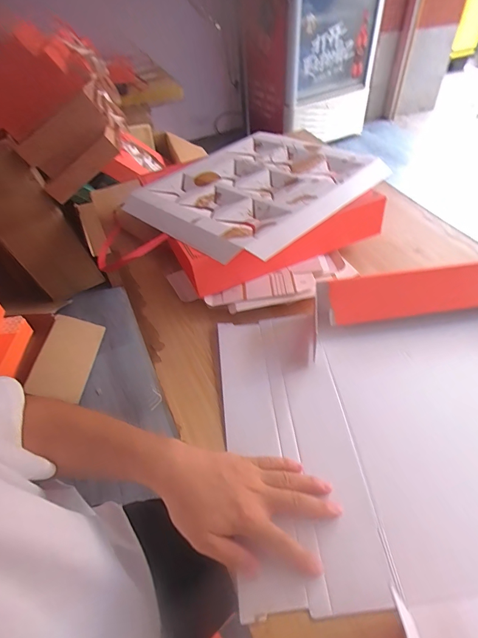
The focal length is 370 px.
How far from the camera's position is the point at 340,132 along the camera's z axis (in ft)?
7.573

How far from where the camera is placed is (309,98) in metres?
2.070

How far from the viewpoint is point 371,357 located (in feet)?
1.686

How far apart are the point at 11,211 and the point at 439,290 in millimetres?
1355

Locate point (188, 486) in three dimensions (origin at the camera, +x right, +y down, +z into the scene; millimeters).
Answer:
(-50, 166, 371)

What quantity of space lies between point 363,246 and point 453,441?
34.6cm

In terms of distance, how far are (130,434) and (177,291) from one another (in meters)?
0.271

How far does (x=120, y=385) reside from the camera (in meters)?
1.404

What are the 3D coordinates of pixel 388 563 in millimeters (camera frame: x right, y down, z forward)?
(147, 239, 364)

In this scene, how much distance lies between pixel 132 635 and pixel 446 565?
32.1cm

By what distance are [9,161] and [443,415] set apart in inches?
53.43

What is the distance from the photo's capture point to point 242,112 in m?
2.197

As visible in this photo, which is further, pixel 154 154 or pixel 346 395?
pixel 154 154

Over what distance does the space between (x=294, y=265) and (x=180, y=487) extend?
0.392 meters

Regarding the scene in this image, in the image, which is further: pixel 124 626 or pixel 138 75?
pixel 138 75

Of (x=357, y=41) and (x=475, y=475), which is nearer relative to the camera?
(x=475, y=475)

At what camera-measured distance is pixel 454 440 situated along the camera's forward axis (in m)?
0.447

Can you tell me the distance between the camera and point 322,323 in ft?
1.785

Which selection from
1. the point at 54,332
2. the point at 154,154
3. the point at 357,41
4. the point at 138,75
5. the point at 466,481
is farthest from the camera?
the point at 357,41

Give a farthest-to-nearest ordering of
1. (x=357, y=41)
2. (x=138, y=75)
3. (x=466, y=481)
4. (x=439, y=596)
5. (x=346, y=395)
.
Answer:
(x=357, y=41), (x=138, y=75), (x=346, y=395), (x=466, y=481), (x=439, y=596)

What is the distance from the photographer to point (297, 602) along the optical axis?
0.342 m

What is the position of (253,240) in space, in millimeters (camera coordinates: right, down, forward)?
(21, -114, 539)

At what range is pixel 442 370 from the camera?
0.491 meters
